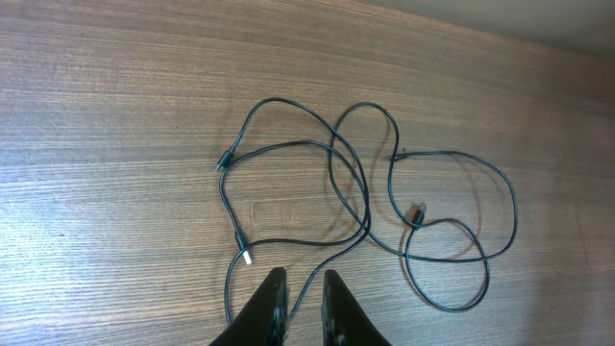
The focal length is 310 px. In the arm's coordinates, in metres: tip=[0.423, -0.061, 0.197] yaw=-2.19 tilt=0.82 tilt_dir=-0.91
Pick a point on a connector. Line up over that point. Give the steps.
Connector: pixel (227, 157)
Where the gripper would land: (238, 277)
Gap right in the image ~ -0.020 m
Gap up in the image ~ 0.111 m
Image right, in the arm's axes = (cos(yaw), sin(yaw)) = (cos(-2.19), sin(-2.19)) = (-0.580, -0.814)
Image up, in the arm's axes = (-sin(yaw), cos(yaw)) = (0.814, -0.580)
Move = gap right * image right + gap up * image up = -0.020 * (-0.580, -0.814) + 0.111 * (0.814, -0.580) = (0.102, -0.048) m
New position = tip + move = (0.423, -0.061) + (0.102, -0.048) = (0.525, -0.109) m
Length of the move = sqrt(0.102**2 + (-0.048)**2) = 0.113 m
Lined up to begin with (within 0.02 m)? 0.113 >= 0.02, so no
